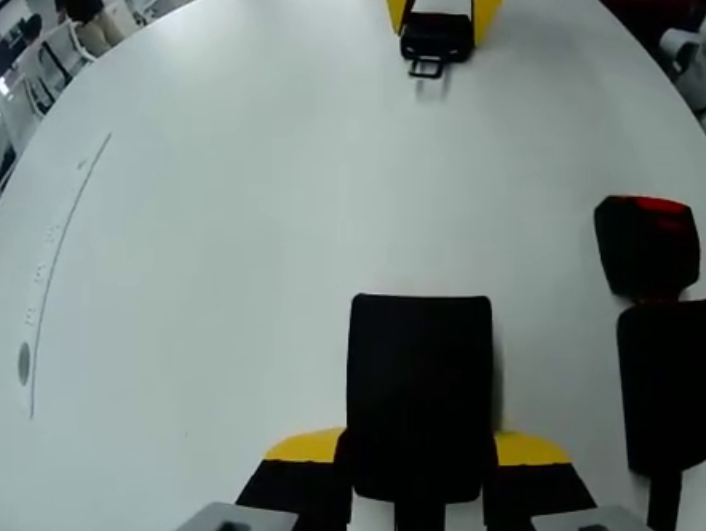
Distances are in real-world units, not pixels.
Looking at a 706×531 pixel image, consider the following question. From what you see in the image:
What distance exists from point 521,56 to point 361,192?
17.8 cm

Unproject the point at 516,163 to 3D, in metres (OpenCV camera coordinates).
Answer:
(0.090, -0.058, 0.167)

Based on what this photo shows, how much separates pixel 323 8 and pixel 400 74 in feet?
0.585

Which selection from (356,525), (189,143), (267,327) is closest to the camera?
(356,525)

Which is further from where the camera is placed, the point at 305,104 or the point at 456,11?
the point at 456,11

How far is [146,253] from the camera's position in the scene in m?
0.200

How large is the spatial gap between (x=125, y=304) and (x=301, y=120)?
0.170 metres

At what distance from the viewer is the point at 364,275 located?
0.524 feet

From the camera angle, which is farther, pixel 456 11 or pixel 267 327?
pixel 456 11

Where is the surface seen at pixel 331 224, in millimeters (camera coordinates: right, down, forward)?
(-11, -21, 175)

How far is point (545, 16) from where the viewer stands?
23.0 centimetres

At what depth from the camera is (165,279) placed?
0.187 m

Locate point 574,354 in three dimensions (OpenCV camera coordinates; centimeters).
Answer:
(9.7, 4.0, 12.3)

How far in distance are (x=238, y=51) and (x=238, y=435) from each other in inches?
13.21

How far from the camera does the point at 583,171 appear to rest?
6.16 inches

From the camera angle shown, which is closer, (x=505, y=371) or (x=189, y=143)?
(x=505, y=371)

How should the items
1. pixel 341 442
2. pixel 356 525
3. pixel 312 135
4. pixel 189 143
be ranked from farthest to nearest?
1. pixel 189 143
2. pixel 312 135
3. pixel 356 525
4. pixel 341 442

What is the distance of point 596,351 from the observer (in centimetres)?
12.1

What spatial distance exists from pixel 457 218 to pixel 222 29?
39.5 cm

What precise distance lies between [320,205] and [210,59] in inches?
10.34

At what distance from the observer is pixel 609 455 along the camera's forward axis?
10.1cm

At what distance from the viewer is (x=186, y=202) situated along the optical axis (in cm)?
20.8

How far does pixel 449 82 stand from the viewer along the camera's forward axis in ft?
0.667
